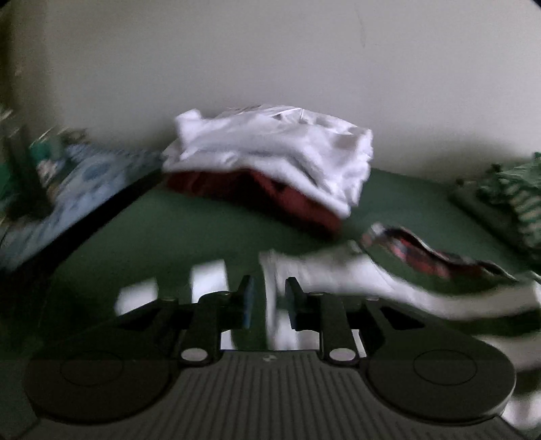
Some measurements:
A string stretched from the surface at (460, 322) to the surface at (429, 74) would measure 14.5 inches.
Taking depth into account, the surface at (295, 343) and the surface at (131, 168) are 18.5 inches apart.
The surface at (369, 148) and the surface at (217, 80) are 12.6 inches apart.
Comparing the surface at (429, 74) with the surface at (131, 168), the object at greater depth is the surface at (131, 168).
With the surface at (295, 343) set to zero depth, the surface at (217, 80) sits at 10.6 inches.
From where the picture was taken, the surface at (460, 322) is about 6.3 inches away.
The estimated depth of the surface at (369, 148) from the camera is 12.9 inches.
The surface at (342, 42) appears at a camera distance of 12.7 inches.
